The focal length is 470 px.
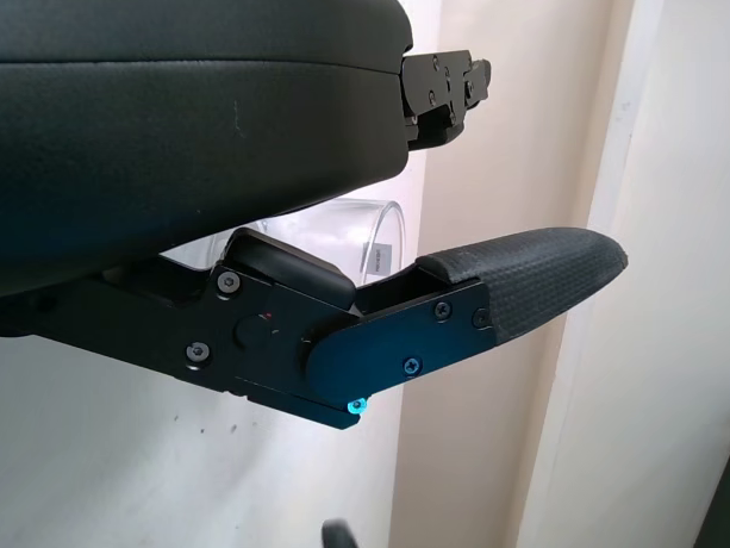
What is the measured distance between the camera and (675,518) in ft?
2.84

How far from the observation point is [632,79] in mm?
518

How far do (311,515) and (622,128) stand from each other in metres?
0.53

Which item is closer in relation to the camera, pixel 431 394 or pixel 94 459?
pixel 94 459

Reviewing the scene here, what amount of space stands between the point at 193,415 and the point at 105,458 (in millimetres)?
50

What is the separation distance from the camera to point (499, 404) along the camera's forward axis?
2.803 feet

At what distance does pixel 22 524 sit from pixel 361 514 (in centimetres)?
53.3

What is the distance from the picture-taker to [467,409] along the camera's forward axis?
0.87m

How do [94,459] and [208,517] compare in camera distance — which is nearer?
[94,459]

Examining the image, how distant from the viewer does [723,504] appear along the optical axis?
818 millimetres

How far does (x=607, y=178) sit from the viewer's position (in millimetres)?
568

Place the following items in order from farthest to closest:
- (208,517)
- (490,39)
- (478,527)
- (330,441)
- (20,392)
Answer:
(478,527) > (490,39) > (330,441) > (208,517) > (20,392)

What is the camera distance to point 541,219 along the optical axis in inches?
28.66

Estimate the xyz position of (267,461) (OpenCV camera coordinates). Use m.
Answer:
(-0.063, 0.120, 0.300)

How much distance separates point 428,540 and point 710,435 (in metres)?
0.58

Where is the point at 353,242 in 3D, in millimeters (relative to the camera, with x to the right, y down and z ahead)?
(-6, -17, 248)

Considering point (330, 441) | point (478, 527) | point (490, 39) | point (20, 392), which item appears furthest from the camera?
point (478, 527)

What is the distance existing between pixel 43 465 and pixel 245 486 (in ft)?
0.49

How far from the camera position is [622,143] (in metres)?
0.55

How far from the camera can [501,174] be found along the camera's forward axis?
719 mm

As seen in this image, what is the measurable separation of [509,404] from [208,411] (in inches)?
28.70

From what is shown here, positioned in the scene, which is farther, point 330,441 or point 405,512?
point 405,512

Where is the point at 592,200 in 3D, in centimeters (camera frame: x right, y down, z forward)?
(29.0, -9.3, 59.1)
